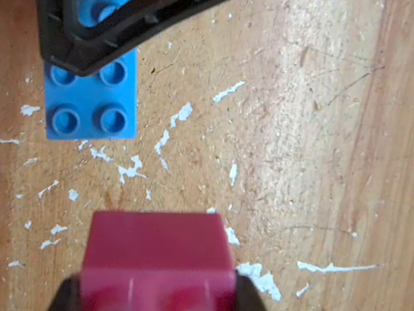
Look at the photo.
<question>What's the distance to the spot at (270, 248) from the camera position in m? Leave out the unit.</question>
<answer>0.275</answer>
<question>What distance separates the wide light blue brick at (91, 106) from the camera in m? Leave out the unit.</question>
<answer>0.153</answer>
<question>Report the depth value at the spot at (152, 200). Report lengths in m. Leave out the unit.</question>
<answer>0.247</answer>
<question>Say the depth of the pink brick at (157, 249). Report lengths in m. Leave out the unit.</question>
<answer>0.093</answer>
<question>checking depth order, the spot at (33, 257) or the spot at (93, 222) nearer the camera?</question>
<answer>spot at (93, 222)</answer>
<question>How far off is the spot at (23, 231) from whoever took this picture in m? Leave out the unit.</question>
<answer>0.238</answer>
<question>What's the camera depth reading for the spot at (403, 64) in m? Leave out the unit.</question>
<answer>0.248</answer>
